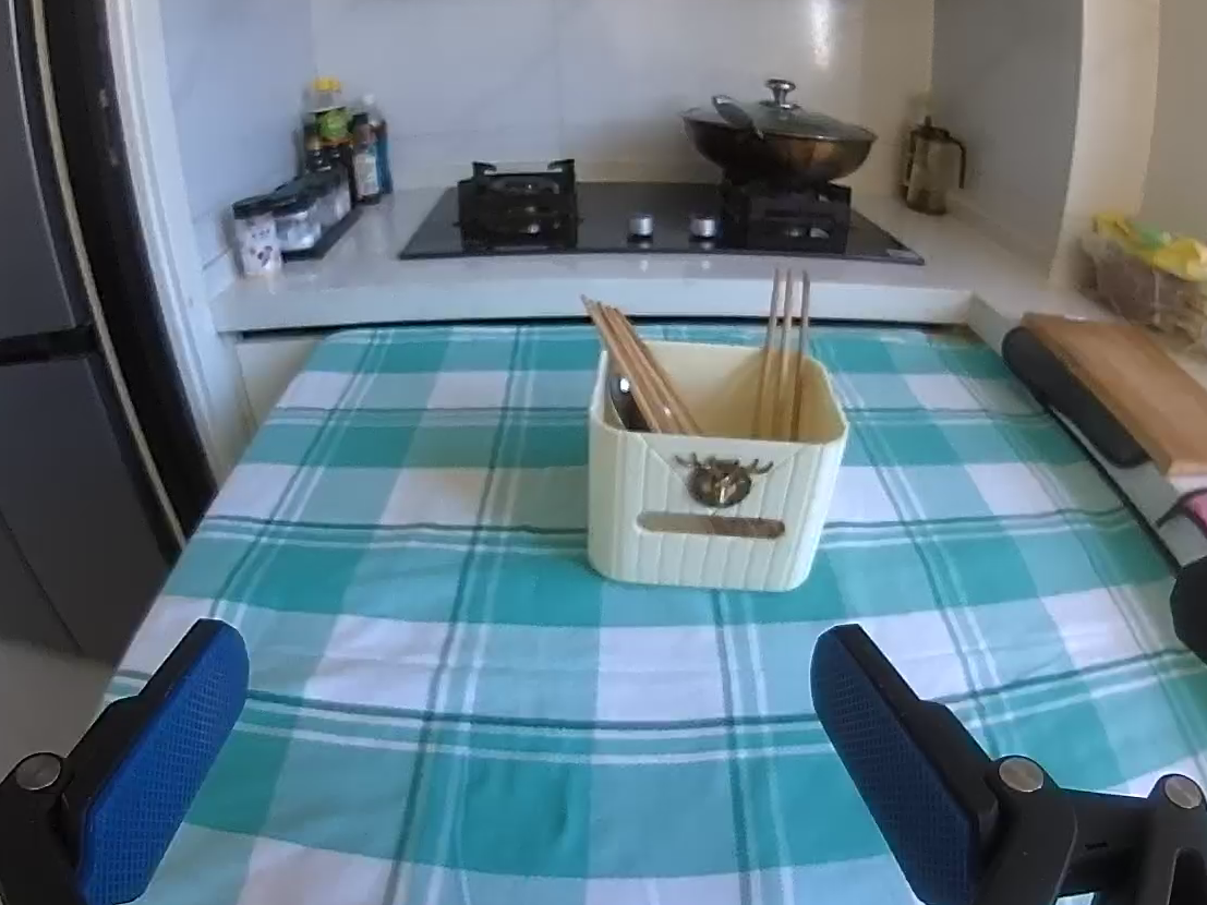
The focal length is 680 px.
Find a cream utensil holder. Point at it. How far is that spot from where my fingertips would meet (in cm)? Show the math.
Where the fingertips would meet: at (524, 613), depth ≈ 13.1 cm
Cream utensil holder: at (727, 509), depth ≈ 40.4 cm
Forward = object depth − fingertip depth = 40.4 − 13.1 = 27.3 cm
Right of the fingertips ≈ 12.6 cm
Down from the fingertips ≈ 1.0 cm
Total distance = √(forward² + right² + down²) = √(27.3² + 12.6² + 1.0²) = 30.1 cm
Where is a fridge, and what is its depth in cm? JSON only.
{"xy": [7, 293], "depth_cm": 76.1}
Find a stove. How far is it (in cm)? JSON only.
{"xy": [521, 209], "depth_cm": 97.7}
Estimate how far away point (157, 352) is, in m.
0.790
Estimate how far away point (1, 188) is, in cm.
66.9
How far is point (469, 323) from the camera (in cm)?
82.4
